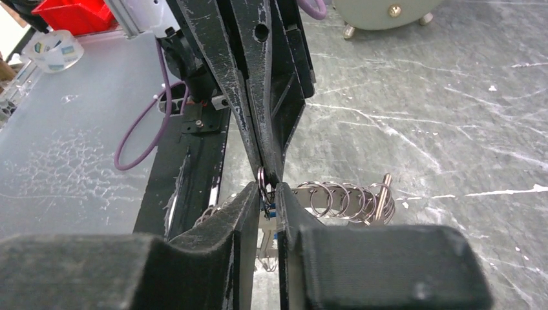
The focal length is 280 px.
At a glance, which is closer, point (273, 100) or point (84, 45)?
point (273, 100)

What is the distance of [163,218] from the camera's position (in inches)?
15.69

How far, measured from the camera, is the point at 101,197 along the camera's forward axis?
17.25 inches

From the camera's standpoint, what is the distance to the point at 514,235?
320mm

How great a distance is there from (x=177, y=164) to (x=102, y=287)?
0.445m

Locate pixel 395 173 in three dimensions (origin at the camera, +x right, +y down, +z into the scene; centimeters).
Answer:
(16.1, 2.7, 38.8)

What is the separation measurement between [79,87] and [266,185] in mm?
672

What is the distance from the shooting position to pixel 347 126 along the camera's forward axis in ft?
1.466

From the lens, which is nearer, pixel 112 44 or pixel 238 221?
pixel 238 221

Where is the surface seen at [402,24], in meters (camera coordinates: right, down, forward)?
(0.238, -0.248, 0.535)

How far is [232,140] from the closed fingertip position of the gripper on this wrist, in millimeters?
329

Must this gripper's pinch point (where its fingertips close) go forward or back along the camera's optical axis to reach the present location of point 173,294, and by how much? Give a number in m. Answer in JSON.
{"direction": "back", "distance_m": 0.109}

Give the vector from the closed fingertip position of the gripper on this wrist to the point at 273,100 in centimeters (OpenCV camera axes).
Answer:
(0.2, -5.0, 1.4)

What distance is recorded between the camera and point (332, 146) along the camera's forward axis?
16.92 inches

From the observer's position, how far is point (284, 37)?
6.67 inches

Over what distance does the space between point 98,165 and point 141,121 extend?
0.108m

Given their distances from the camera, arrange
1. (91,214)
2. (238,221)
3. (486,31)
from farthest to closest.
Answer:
(486,31) → (91,214) → (238,221)

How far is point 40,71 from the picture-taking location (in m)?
0.689

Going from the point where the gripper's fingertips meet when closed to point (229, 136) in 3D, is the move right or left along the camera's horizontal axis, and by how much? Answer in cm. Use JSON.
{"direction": "left", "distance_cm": 7.8}

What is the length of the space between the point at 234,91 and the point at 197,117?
368 millimetres

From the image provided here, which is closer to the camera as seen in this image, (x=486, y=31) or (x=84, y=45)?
(x=486, y=31)

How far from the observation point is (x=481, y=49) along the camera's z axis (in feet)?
1.629

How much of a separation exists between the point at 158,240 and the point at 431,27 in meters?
0.662

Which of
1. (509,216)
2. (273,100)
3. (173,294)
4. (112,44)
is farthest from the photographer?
(112,44)

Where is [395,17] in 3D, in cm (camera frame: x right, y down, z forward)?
(21.8, -25.5, 51.9)

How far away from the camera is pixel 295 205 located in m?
0.106

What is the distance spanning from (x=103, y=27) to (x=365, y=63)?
700 mm
